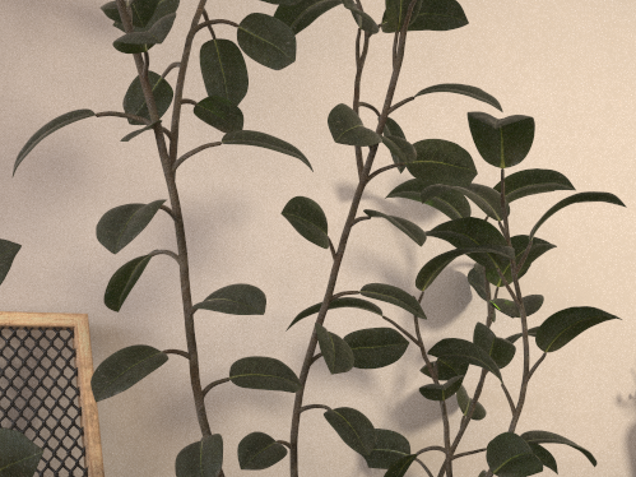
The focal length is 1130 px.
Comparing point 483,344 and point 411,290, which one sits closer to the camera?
point 483,344

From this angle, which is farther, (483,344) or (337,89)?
(337,89)

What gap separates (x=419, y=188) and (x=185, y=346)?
2.34ft

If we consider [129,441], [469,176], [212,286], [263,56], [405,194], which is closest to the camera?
[263,56]

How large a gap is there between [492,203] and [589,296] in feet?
3.16

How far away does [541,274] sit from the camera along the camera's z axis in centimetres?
313

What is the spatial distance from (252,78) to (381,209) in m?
0.46

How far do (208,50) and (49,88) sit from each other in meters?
0.49

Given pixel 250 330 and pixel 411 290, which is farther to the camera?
pixel 411 290

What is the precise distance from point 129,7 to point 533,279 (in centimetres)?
164

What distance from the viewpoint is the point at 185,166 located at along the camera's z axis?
2.59 meters

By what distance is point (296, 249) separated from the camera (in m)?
2.71

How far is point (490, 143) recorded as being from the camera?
2.29 m

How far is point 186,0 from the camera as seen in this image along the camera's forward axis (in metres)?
2.67

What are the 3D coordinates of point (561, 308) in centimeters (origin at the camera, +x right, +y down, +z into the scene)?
(69, 20, 315)

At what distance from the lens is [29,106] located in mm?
2414

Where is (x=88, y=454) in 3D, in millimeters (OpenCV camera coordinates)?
(-447, 422, 2203)

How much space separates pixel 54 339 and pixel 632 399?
69.3 inches

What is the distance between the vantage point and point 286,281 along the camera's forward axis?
2677mm

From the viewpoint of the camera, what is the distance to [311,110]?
9.20 ft

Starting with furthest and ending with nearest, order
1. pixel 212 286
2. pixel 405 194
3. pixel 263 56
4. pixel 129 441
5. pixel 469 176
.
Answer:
1. pixel 405 194
2. pixel 212 286
3. pixel 129 441
4. pixel 469 176
5. pixel 263 56

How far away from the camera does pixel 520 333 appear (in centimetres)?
282

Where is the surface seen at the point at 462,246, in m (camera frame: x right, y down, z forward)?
(0.30, 0.02, 2.32)
